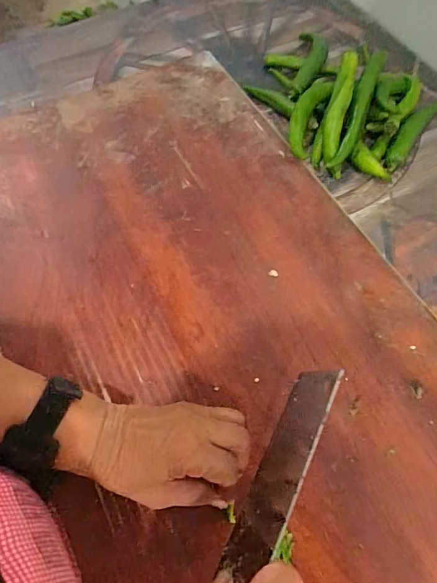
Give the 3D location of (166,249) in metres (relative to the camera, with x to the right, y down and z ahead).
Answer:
(-0.059, -0.047, 0.444)

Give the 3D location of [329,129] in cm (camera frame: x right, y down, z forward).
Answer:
(14.1, -20.4, 49.7)

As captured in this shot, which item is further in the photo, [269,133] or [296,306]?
[269,133]

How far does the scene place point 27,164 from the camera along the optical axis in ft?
1.614

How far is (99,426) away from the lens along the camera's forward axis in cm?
28.6

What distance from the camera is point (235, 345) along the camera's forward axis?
389mm

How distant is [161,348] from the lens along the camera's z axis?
15.23 inches

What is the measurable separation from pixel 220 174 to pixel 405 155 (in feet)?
0.819

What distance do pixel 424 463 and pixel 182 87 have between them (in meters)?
0.550

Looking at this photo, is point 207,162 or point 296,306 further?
point 207,162

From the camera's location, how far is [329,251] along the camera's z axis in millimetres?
446

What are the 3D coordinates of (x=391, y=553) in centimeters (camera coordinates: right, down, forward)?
(13.6, 20.7, 31.1)

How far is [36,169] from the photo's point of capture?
1.598ft

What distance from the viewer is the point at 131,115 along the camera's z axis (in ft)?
1.782

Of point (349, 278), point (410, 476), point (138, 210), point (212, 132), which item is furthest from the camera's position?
point (212, 132)

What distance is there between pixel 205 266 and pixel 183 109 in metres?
0.259

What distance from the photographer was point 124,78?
1.912 feet

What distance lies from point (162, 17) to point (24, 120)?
1.060 feet

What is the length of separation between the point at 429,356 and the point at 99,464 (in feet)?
1.035

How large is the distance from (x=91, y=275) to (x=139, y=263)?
2.07 inches

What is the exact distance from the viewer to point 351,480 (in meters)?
0.335

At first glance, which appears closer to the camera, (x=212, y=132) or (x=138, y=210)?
(x=138, y=210)

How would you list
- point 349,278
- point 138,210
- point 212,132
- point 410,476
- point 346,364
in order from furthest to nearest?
point 212,132, point 138,210, point 349,278, point 346,364, point 410,476
